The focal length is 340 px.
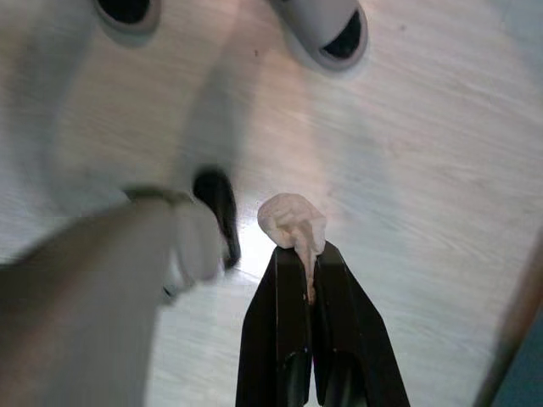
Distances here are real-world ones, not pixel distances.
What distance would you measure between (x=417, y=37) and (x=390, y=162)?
22.3 centimetres

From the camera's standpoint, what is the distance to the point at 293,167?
635 millimetres

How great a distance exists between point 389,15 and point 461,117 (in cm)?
22.7

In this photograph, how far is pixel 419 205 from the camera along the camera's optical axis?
26.05 inches

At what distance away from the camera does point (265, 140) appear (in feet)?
2.040

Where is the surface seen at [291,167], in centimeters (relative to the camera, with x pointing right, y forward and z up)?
(3.5, 63.5, 5.9)

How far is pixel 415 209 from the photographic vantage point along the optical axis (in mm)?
663

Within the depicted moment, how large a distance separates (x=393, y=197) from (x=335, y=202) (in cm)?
11.0

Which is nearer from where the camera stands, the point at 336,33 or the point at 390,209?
the point at 336,33

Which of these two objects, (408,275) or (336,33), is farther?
(408,275)

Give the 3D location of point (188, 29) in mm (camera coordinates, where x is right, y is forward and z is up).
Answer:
(-143, 583, 291)

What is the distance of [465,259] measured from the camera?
69.4 centimetres

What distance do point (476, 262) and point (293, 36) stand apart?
57.0cm

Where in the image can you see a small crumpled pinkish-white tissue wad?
[292, 222]

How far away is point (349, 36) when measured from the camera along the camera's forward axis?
54.0 cm

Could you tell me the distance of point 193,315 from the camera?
687 mm

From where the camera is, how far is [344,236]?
673 millimetres
